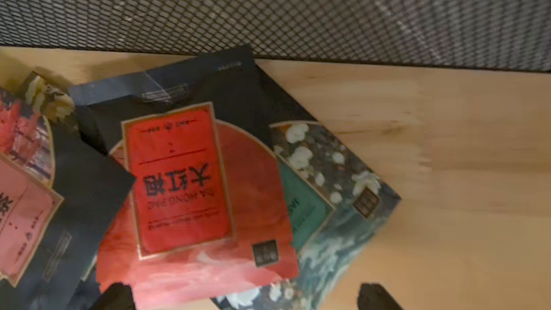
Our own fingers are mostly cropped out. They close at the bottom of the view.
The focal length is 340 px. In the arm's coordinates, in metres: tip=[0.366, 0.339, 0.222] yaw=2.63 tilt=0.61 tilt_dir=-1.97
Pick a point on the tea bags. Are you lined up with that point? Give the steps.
Tea bags: at (184, 192)
Where the gripper would land, going straight down: (249, 261)
Error right in the picture ≈ -0.025 m
Error up in the picture ≈ 0.025 m
Picture right, in the arm's axes = (cos(yaw), sin(yaw)) = (cos(2.63), sin(2.63)) = (-0.872, 0.490)
Picture up, in the arm's axes = (-sin(yaw), cos(yaw)) = (-0.490, -0.872)
Move = error right * picture right + error up * picture up = -0.025 * (-0.872, 0.490) + 0.025 * (-0.490, -0.872) = (0.010, -0.034) m
Goal = tip + move = (0.366, 0.339) + (0.010, -0.034) = (0.376, 0.305) m
Length of the move = sqrt(0.010^2 + (-0.034)^2) = 0.035 m
Lined up (within 0.02 m)? 0.035 >= 0.02, so no
